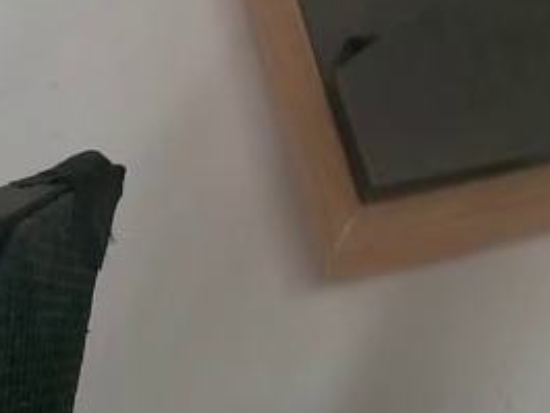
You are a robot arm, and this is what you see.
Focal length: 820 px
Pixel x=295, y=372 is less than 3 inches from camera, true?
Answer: nope
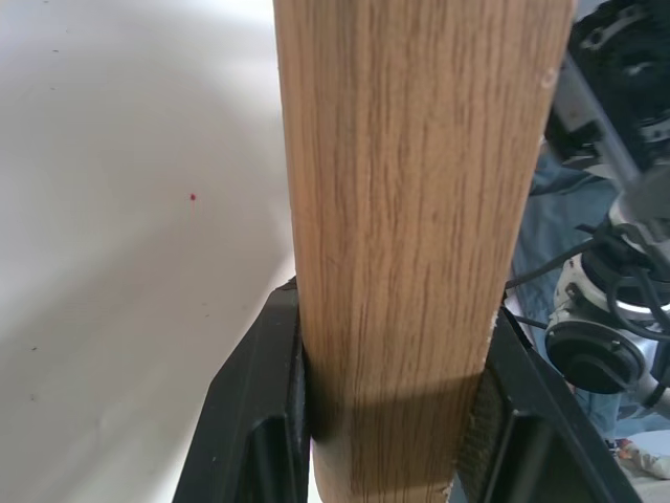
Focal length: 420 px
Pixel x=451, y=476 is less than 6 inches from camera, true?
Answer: yep
